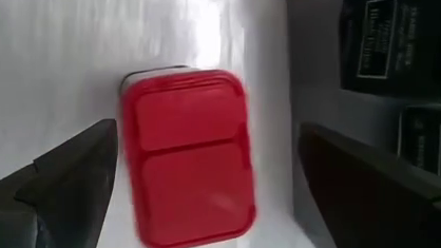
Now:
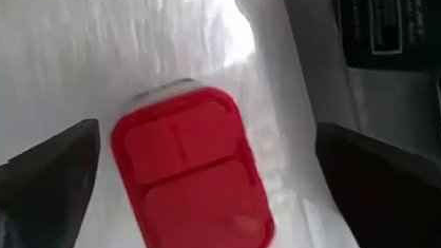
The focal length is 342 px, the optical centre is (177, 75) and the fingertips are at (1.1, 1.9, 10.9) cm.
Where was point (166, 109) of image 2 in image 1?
[181, 82]
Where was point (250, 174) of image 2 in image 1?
[244, 159]
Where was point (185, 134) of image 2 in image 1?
[194, 110]
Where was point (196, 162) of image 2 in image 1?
[199, 139]
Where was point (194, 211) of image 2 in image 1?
[187, 185]
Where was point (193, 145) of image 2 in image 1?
[199, 121]
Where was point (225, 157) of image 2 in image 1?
[225, 139]
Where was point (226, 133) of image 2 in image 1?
[231, 116]
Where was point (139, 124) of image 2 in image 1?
[154, 91]
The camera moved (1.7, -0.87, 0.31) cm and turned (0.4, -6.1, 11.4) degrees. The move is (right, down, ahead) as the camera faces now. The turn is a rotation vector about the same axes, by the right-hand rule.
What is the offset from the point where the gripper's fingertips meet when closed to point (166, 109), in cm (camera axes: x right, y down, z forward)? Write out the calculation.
Same point in image 1: (181, 82)
Lens distortion: small
With the camera's turn undone = (181, 82) rotated by (-0.4, 6.1, -11.4) degrees = (219, 80)
Disparity in x = 219 - 166 = 53 px
Pixels from centre = 219 - 177 = 42 px
Depth = (focal length * move right - pixels from centre * move ahead) / disparity = (342 * 1.7 - 42 * 0.31) / 53 = (581.4 - 13.02) / 53 = 568.38 / 53 = 10.7 cm
Right of the camera = (x - centre x) * depth / focal length = (166 - 177) * 10.7 / 342 = -0.3 cm
Down from the camera = (y - centre y) * depth / focal length = (109 - 75) * 10.7 / 342 = 1.1 cm
From the fingertips = (right, down, depth) - fingertips = (-0.3, 1.1, 10.7) - (1.1, 1.9, 10.9) = (-1.4, -0.8, -0.2) cm
Between the fingers? yes
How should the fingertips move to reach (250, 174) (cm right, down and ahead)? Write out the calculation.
Same point in image 1: (244, 159)
Lens distortion: small
With the camera's turn undone = (244, 159) rotated by (-0.4, 6.1, -11.4) degrees = (299, 145)
Disparity in x = 299 - 250 = 49 px
Pixels from centre = 299 - 177 = 122 px
Depth = (focal length * move right - pixels from centre * move ahead) / disparity = (342 * 1.7 - 122 * 0.31) / 49 = (581.4 - 37.82) / 49 = 543.58 / 49 = 11.1 cm
Right of the camera = (x - centre x) * depth / focal length = (250 - 177) * 11.1 / 342 = 2.4 cm
Down from the camera = (y - centre y) * depth / focal length = (174 - 75) * 11.1 / 342 = 3.2 cm
From the fingertips = (right, down, depth) - fingertips = (2.4, 3.2, 11.1) - (1.1, 1.9, 10.9) = (1.3, 1.3, 0.2) cm
Between the fingers? maybe
